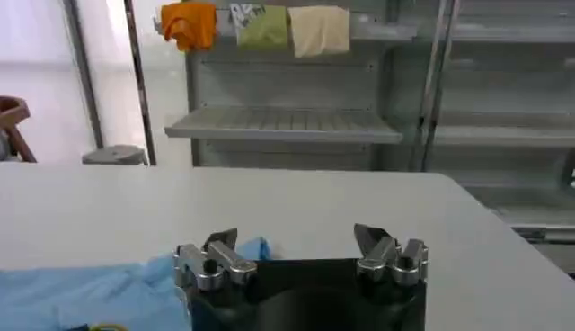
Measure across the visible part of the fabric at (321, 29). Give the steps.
Real size ≈ 18.8 cm
Opposite edges: (292, 33), (349, 27)
Size in pixels = √((349 - 292)² + (33 - 27)²) = 57 px
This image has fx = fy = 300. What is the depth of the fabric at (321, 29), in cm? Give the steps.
Distance = focal length × real size / size in pixels = 300 × 18.8 / 57 = 98.9 cm
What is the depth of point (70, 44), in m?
1.609
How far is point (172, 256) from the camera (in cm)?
34.5
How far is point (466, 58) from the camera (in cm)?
134.0
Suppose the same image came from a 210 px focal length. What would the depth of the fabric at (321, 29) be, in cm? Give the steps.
Distance = focal length × real size / size in pixels = 210 × 18.8 / 57 = 69.3 cm
